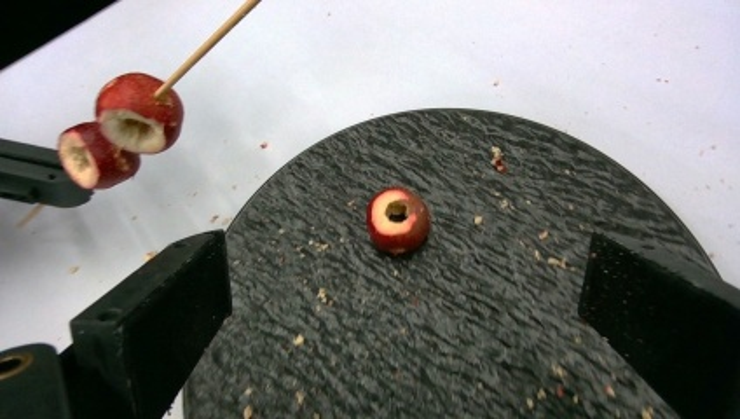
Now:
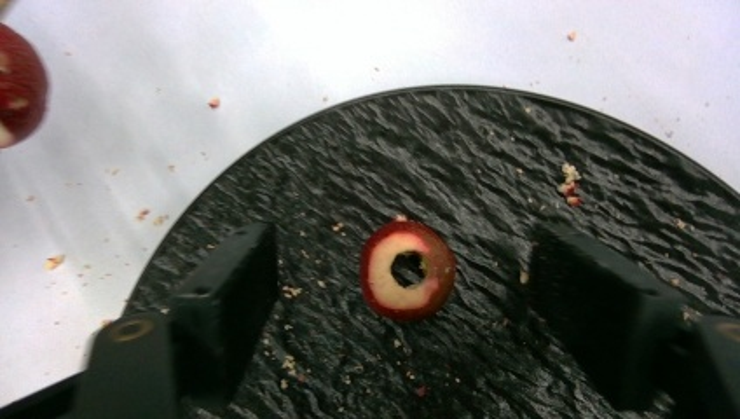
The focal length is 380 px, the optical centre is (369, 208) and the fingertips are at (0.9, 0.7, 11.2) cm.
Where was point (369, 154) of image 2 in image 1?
[368, 156]
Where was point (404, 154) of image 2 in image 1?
[391, 154]
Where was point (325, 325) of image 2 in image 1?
[345, 266]
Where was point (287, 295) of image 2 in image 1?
[317, 250]
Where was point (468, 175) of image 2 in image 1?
[434, 162]
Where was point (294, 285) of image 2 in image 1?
[323, 242]
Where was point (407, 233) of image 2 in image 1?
[395, 191]
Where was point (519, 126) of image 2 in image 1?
[461, 129]
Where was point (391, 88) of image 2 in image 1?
[380, 115]
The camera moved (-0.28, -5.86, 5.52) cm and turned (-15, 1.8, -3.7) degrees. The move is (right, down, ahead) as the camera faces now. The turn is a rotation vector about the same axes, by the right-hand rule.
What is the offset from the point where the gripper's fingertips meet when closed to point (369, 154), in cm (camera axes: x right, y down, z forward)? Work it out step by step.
Match in image 1: (368, 156)
Lens distortion: small
Corrected for the turn = (368, 156) rotated by (15, -1.8, 3.7) degrees = (362, 48)
Shift in y = 48 - 154 = -106 px
Pixels from centre = 48 - 208 = -160 px
Depth = (focal length * move down - pixels from centre * move ahead) / shift = (380 * (-5.86) - (-160) * 5.52) / (-106) = (-2226.8 - (-883.2)) / (-106) = -1343.6 / (-106) = 12.7 cm
Right of the camera = (x - centre x) * depth / focal length = (369 - 369) * 12.7 / 380 = 0.0 cm
Down from the camera = (y - centre y) * depth / focal length = (154 - 208) * 12.7 / 380 = -1.8 cm
Offset = (right, down, depth) - fingertips = (0.0, -1.8, 12.7) - (0.9, 0.7, 11.2) = (-0.9, -2.5, 1.5) cm
Between the fingers? no
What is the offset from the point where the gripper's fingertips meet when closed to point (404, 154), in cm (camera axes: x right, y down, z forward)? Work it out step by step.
Match in image 1: (391, 154)
Lens distortion: small
Corrected for the turn = (391, 154) rotated by (15, -1.8, 3.7) degrees = (387, 48)
Shift in y = 48 - 154 = -106 px
Pixels from centre = 48 - 208 = -160 px
Depth = (focal length * move down - pixels from centre * move ahead) / shift = (380 * (-5.86) - (-160) * 5.52) / (-106) = (-2226.8 - (-883.2)) / (-106) = -1343.6 / (-106) = 12.7 cm
Right of the camera = (x - centre x) * depth / focal length = (404 - 369) * 12.7 / 380 = 1.2 cm
Down from the camera = (y - centre y) * depth / focal length = (154 - 208) * 12.7 / 380 = -1.8 cm
Offset = (right, down, depth) - fingertips = (1.2, -1.8, 12.7) - (0.9, 0.7, 11.2) = (0.3, -2.5, 1.5) cm
Between the fingers? no
